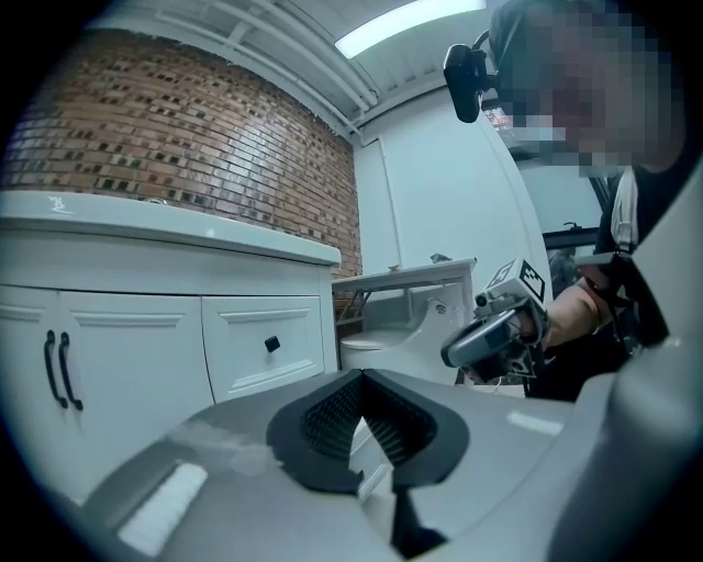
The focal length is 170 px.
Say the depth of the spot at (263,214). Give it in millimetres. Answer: 811 mm.
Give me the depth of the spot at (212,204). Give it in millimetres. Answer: 602 mm.
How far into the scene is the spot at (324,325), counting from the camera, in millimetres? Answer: 472 mm.
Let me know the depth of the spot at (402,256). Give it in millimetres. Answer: 1189 mm.
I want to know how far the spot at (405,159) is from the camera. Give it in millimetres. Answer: 1203 mm.
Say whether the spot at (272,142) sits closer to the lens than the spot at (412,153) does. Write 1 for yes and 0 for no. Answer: 1
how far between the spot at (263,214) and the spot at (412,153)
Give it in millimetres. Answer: 1296 mm.
